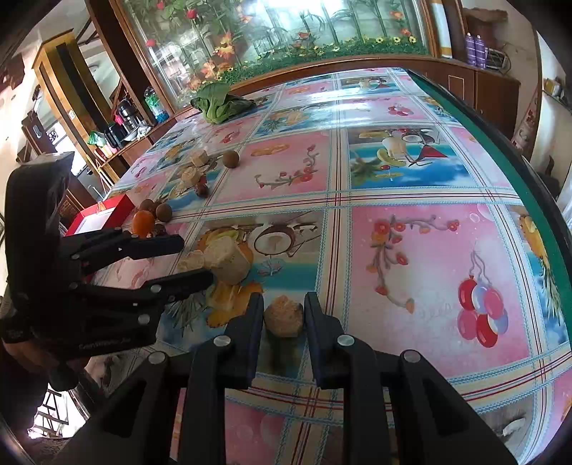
What's the z-distance of pixel column 299, row 190 from the camera?
a. 7.7 in
b. 4.6 in
c. 12.9 in
d. 2.7 in
Answer: a
How far from the camera would you say pixel column 165, row 113 is?
a. 27.8 in
b. 48.0 in
c. 16.2 in
d. 82.7 in
Answer: b
What's the range from the camera to pixel column 104, row 211?
a. 13.8 in
b. 24.8 in
Answer: a
Pixel column 178, row 125 closer than pixel column 420, row 158?
a. No
b. Yes
Answer: a
Is pixel column 331, row 200 in excess of 10 in from the lens?
a. Yes
b. No
Answer: b
